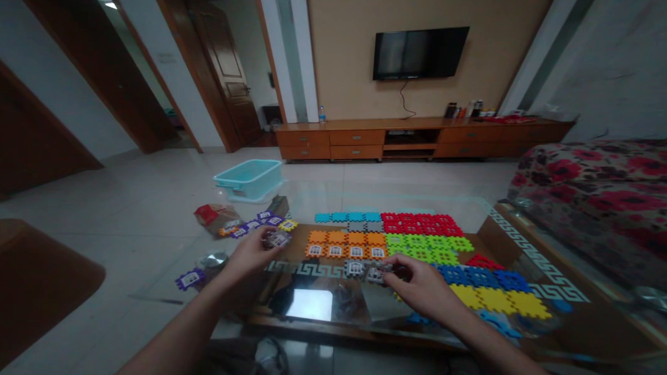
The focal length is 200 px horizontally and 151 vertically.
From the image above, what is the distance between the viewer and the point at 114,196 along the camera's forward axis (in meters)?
1.87

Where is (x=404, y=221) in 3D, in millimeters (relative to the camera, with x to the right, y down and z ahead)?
(223, 139, 623)

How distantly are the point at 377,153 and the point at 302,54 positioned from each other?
1334 mm

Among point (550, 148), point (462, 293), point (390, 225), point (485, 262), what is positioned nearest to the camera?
point (462, 293)

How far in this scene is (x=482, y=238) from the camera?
36.68 inches

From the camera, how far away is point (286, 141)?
193.6 centimetres

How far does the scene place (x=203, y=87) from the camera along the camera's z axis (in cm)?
198.5

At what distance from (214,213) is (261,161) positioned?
0.62 meters

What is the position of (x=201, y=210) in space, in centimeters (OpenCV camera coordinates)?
(-85.7, 19.7, 126.7)

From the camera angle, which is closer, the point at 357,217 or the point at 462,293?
the point at 462,293

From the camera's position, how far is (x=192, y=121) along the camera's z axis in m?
2.33

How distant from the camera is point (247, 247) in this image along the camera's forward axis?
0.37m

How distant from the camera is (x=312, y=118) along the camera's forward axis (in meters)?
2.10

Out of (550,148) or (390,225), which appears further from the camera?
(550,148)

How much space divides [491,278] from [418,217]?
0.25 m

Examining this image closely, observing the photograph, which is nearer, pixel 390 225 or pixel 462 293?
pixel 462 293

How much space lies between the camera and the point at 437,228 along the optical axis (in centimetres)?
58.5

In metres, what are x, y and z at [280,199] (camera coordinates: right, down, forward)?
(-0.252, 0.076, 0.919)

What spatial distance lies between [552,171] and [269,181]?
1295mm

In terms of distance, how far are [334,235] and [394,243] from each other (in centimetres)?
16.7

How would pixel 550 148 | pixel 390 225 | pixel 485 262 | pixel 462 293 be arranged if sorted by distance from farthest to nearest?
pixel 550 148, pixel 390 225, pixel 485 262, pixel 462 293

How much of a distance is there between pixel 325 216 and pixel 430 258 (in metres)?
0.33

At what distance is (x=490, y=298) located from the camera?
0.40 m
